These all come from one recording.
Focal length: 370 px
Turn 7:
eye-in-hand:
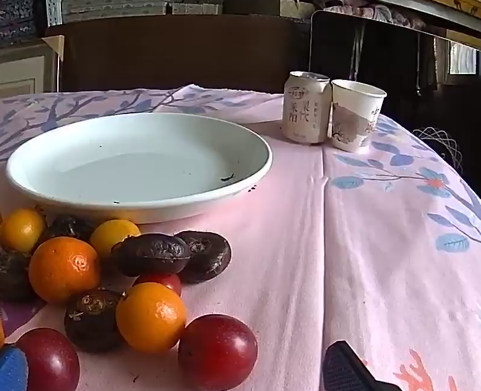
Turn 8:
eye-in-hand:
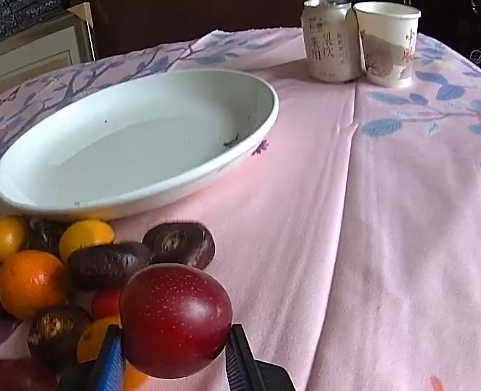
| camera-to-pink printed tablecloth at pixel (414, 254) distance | 0.19 m |
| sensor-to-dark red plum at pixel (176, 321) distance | 0.10 m |
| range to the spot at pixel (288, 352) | 0.16 m |
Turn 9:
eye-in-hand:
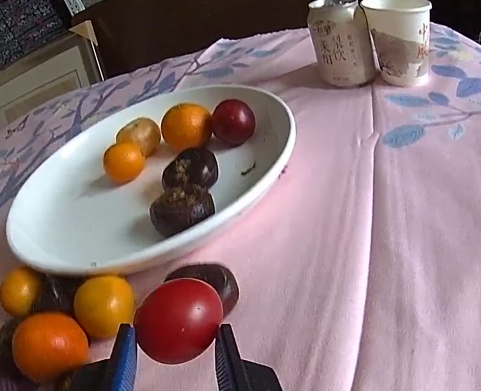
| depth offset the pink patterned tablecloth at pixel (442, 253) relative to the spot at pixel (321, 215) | -0.05 m |
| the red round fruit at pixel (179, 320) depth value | 0.11 m |
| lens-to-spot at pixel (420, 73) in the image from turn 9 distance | 0.33 m |
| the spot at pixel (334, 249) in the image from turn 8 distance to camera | 0.21 m |
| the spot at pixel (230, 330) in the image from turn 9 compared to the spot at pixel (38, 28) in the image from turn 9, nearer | the spot at pixel (230, 330) in the image from turn 9 |
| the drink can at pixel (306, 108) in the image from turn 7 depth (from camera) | 0.46 m |
